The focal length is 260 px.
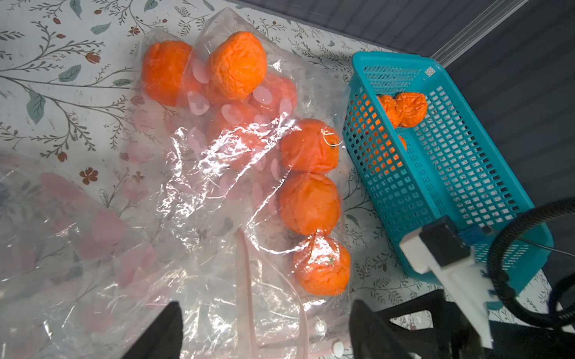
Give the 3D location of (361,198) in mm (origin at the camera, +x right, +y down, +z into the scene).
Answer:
(116, 27, 427)

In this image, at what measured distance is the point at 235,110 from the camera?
0.888 ft

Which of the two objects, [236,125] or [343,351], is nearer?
[236,125]

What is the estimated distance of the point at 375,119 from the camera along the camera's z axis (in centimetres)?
37.3

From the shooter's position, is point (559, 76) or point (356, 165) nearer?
point (356, 165)

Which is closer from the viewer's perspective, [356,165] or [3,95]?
[3,95]

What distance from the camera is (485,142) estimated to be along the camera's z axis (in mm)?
487

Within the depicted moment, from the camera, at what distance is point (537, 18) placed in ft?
2.150

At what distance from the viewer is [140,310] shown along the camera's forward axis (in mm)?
229

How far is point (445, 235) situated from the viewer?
9.25 inches

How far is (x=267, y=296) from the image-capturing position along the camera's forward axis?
28.5 centimetres

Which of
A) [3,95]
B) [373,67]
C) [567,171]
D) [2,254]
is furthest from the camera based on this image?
[567,171]

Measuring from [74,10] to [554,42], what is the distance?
3.109 feet

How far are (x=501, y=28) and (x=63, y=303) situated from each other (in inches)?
40.21

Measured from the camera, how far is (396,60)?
1.461ft

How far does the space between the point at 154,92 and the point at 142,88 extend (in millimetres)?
46

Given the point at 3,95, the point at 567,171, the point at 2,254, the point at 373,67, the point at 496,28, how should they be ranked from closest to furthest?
the point at 2,254, the point at 3,95, the point at 373,67, the point at 567,171, the point at 496,28

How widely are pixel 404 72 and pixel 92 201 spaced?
51.8cm

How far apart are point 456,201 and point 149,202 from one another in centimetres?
53.5

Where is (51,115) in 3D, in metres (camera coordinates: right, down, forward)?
(-0.251, -0.064, 0.248)

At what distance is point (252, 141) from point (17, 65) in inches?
10.51

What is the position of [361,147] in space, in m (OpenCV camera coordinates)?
(0.116, -0.049, 0.421)

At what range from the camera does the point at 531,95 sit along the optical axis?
26.29 inches
